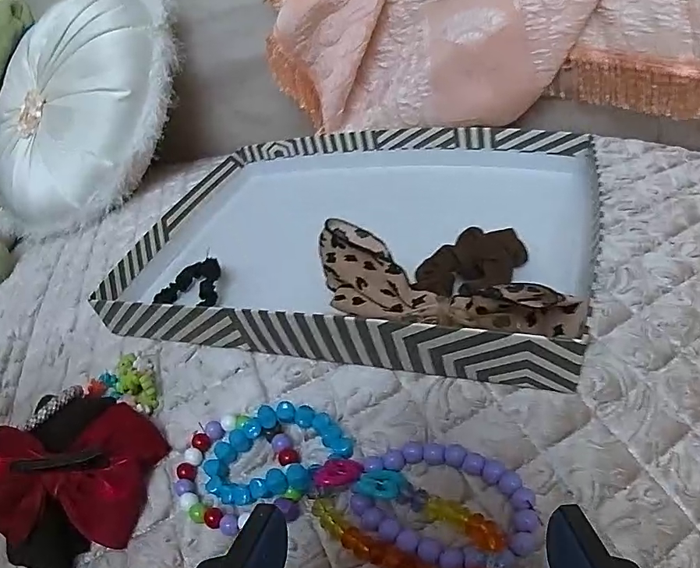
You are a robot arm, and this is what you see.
From the viewpoint of this photo, the striped tray at (343, 343) is 24 centimetres away.
In this image, the depth of the spot at (480, 385) is roughly 22 centimetres.
Judging by eye, the spot at (632, 288) is 24 centimetres from the camera.
The 3D distance between the spot at (454, 227) and the striped tray at (343, 343) comes to 13 centimetres.
The vector from the spot at (352, 375) to the spot at (125, 329) has a length of 19 centimetres.
The spot at (454, 227) has a depth from the camera of 32 centimetres.
The spot at (125, 329) is at a depth of 32 centimetres.
Going straight from the spot at (145, 509) to the spot at (488, 227) covers 27 centimetres.
